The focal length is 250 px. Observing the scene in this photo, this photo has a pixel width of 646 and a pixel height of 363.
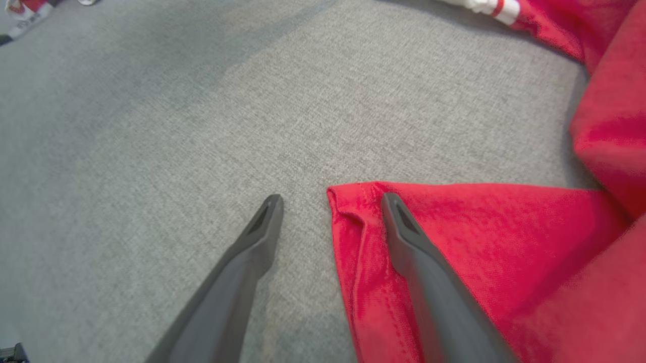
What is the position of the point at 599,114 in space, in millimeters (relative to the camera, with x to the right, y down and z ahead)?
(107, -26, 91)

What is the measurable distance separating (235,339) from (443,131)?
109mm

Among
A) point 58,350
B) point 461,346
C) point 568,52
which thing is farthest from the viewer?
point 568,52

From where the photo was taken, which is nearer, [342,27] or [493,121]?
[493,121]

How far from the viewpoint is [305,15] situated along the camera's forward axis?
159mm

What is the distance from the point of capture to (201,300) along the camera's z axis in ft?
0.198

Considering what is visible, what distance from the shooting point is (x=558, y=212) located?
0.280 feet

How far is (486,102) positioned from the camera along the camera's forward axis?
11.5 cm

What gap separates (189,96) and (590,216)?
0.607 ft

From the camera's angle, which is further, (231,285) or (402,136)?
(402,136)

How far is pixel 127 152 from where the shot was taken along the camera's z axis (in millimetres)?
127

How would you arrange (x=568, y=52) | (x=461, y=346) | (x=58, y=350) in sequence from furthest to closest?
(x=568, y=52)
(x=58, y=350)
(x=461, y=346)

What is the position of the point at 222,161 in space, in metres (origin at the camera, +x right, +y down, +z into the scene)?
(-0.047, -0.009, 0.116)

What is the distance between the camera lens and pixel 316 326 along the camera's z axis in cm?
8.5

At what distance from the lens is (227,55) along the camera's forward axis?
0.148 meters

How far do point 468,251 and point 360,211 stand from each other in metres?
0.040

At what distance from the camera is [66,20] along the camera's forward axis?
198 mm

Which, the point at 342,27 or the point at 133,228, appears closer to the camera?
the point at 133,228

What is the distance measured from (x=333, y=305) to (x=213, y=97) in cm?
11.9

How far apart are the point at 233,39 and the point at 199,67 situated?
2.9cm

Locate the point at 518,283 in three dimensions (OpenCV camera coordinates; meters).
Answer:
(0.065, 0.034, 0.081)

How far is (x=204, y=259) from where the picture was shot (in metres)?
0.100

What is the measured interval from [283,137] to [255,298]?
0.227 ft
